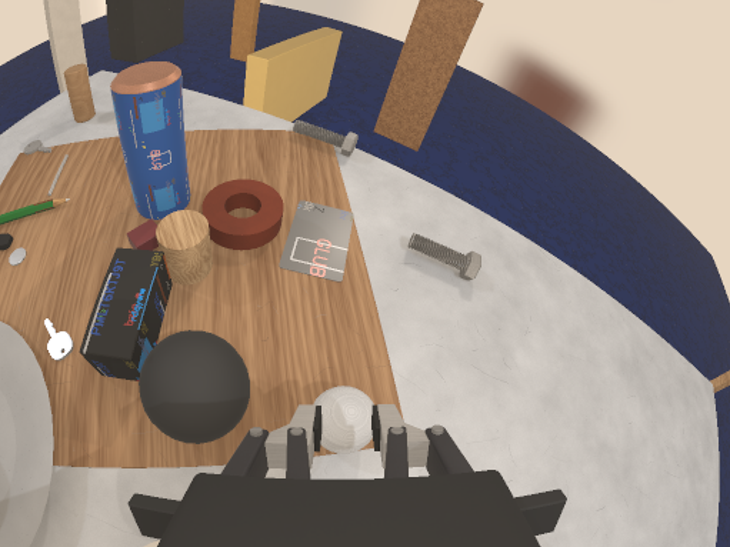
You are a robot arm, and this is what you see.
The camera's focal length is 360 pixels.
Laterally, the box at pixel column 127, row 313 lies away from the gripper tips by 14 centimetres left.
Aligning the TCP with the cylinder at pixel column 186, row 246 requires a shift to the left.
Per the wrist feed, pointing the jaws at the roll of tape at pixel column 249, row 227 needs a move up.
